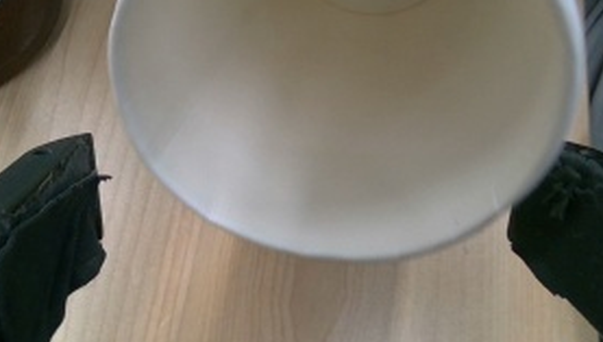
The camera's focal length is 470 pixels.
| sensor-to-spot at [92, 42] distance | 19.7 centimetres |
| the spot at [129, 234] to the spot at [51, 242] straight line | 11.4 centimetres |
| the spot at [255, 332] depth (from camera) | 18.3 centimetres |
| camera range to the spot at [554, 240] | 8.7 centimetres |
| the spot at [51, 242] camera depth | 7.1 centimetres |
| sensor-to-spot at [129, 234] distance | 18.1 centimetres |
